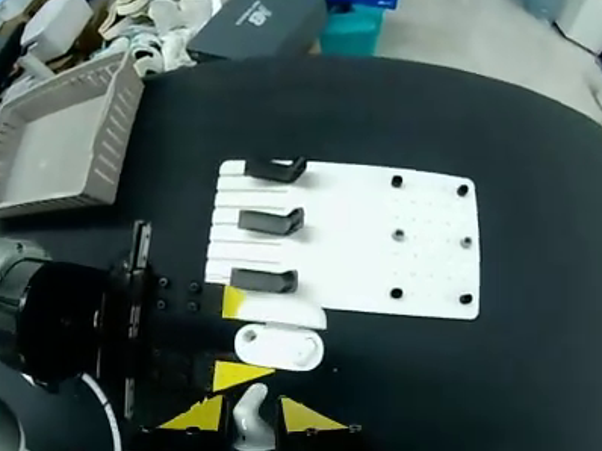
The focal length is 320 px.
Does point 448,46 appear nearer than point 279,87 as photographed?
No

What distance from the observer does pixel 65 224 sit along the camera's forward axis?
1.234ft

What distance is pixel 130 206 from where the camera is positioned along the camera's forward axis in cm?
37.2

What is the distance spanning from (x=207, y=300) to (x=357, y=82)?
35.5 centimetres

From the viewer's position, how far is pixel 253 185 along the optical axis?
35.5 centimetres

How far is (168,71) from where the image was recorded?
443mm

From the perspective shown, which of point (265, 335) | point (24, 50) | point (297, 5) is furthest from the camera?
point (24, 50)

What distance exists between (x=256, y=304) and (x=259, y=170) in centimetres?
20.0

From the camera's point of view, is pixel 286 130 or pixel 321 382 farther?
pixel 286 130

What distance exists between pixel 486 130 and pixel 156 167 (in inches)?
17.42

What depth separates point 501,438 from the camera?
26.0cm

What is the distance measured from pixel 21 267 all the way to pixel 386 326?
314mm

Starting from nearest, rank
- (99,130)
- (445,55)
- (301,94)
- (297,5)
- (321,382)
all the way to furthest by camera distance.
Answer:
(321,382) → (99,130) → (301,94) → (297,5) → (445,55)

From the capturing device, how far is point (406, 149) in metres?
0.366

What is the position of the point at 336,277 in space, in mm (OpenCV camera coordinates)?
(36, 52, 320)

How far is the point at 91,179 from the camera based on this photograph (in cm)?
31.7

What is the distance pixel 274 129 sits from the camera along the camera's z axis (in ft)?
1.267

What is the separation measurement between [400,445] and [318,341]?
0.222 m

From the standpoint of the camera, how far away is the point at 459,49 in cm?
138.9

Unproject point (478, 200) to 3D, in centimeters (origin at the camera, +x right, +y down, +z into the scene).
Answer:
(21.4, -3.7, 34.2)

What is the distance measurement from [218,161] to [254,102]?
0.098 meters

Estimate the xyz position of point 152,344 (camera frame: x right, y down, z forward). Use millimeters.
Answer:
(-91, 72, 171)

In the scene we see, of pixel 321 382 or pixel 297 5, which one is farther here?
pixel 297 5
